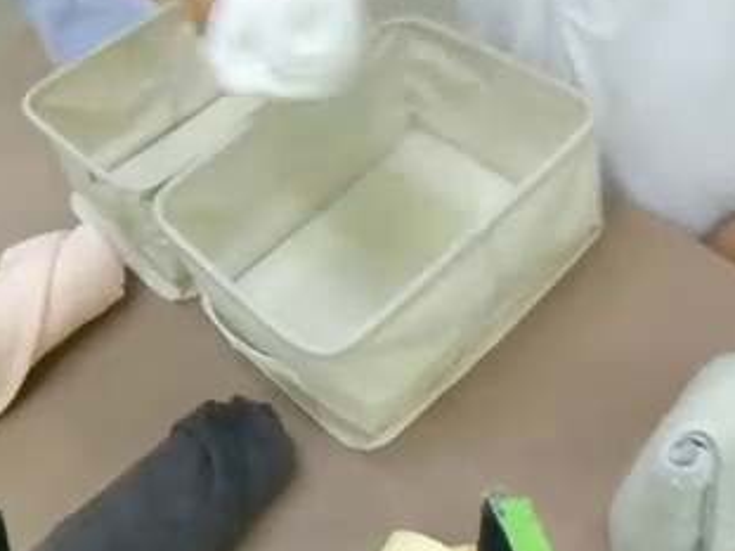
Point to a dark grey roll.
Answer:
(x=164, y=514)
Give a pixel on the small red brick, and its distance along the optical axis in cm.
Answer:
not in frame
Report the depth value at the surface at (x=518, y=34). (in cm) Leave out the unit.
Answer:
70.4
